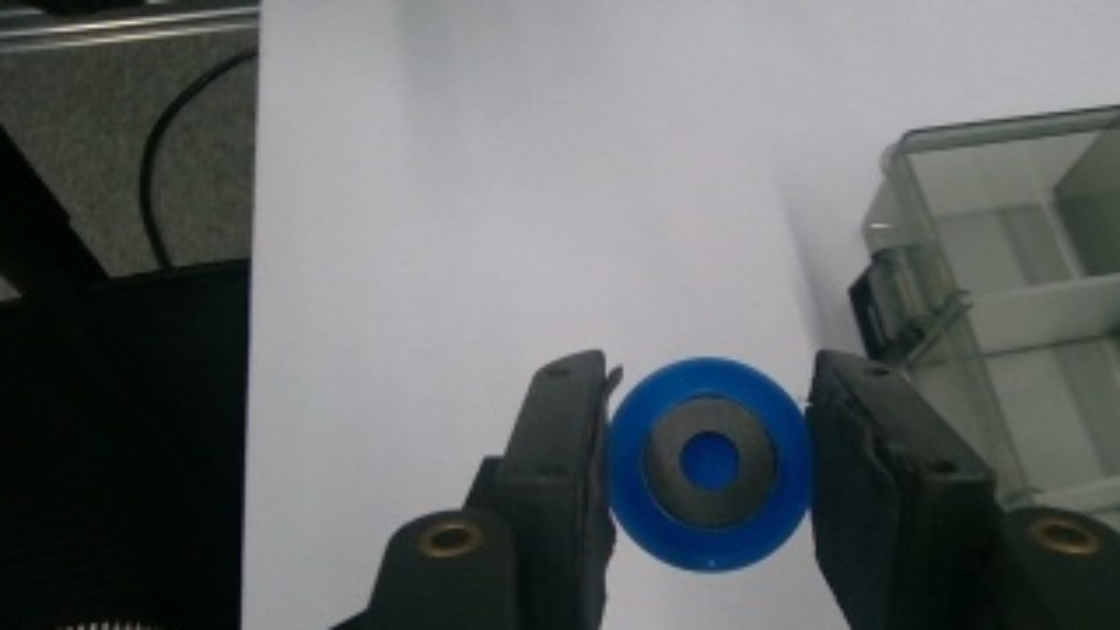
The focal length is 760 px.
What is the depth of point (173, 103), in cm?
102.6
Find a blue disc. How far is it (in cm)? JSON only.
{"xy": [701, 547], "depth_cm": 8.8}
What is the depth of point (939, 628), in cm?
7.2
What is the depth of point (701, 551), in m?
0.088
